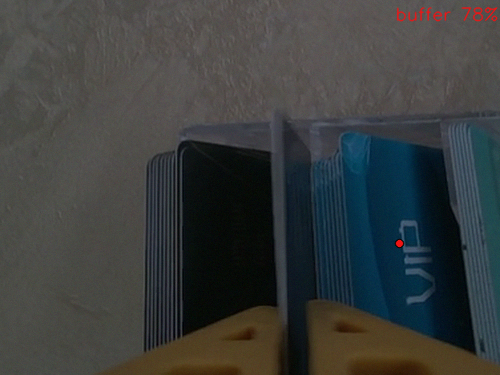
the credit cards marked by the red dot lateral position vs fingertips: 2.7 cm to the right.
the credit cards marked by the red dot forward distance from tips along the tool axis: 3.5 cm.
